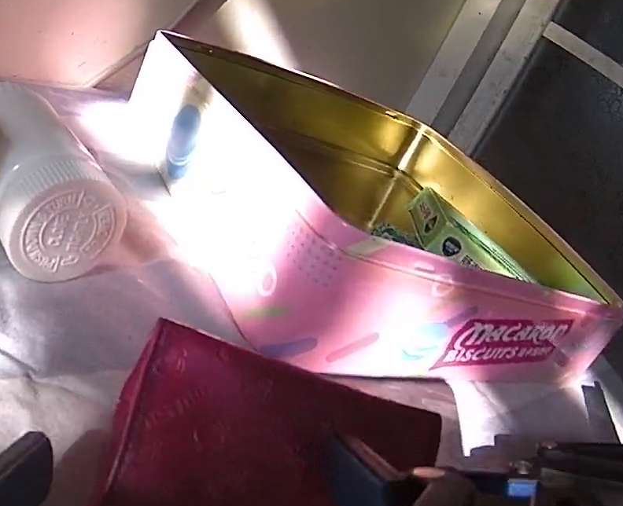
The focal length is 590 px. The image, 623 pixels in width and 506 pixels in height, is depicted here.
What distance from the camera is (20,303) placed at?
205 millimetres

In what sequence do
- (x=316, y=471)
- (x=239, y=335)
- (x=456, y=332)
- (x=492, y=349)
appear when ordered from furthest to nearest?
(x=492, y=349), (x=456, y=332), (x=239, y=335), (x=316, y=471)

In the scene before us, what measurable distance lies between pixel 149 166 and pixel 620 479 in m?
0.321

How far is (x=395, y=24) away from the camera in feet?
2.148

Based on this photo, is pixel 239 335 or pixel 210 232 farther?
pixel 210 232

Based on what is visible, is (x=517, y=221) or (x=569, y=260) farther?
(x=517, y=221)

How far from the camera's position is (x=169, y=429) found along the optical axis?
5.40 inches

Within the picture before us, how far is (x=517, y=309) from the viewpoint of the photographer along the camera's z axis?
12.19 inches

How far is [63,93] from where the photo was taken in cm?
42.4

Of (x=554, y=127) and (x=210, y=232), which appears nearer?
(x=210, y=232)

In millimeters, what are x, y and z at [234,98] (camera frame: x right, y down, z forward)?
(-65, -138, 507)

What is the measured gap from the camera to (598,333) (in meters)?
0.388

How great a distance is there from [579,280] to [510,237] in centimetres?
8.7

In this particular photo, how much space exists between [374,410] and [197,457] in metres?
0.050

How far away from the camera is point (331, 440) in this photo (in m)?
0.140

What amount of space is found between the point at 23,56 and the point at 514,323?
40.2cm

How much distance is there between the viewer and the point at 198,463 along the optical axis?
13.5 centimetres

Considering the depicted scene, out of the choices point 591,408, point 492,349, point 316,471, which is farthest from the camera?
point 591,408

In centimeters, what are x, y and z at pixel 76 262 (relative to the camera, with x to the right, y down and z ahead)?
(-9.7, 0.3, 23.1)

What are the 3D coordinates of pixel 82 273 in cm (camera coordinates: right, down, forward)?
(-9.6, 0.8, 23.6)

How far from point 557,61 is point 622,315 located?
1.359 feet

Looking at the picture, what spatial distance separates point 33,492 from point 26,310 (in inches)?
4.43

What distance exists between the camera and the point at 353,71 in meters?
0.664
